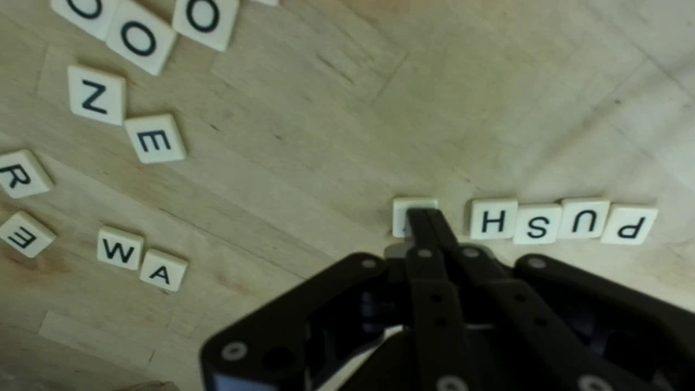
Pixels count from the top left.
distance from camera to the white letter tile located at column 400, row 218: 17.2 cm
